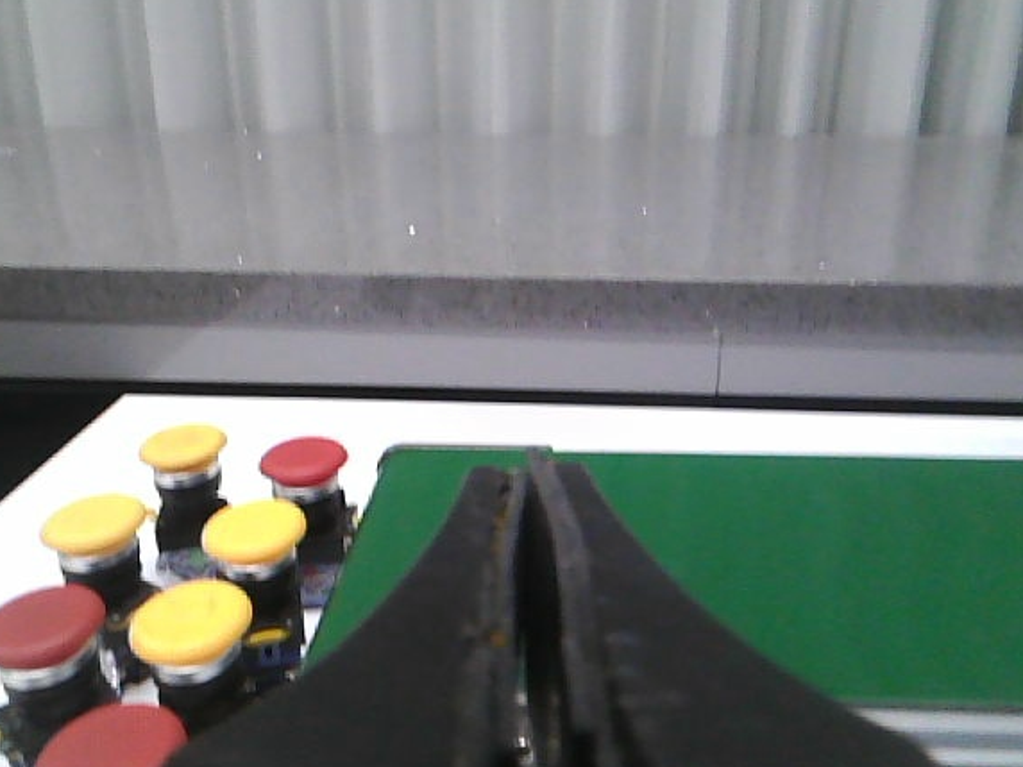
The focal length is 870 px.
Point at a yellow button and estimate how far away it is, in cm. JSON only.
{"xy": [186, 624], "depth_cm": 28.8}
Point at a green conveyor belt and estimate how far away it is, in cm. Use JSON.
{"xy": [914, 583], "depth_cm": 31.4}
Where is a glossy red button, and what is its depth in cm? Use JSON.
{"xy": [40, 630], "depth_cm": 28.4}
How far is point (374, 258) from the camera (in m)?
0.610
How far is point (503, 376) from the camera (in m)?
0.602
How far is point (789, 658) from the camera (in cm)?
27.9
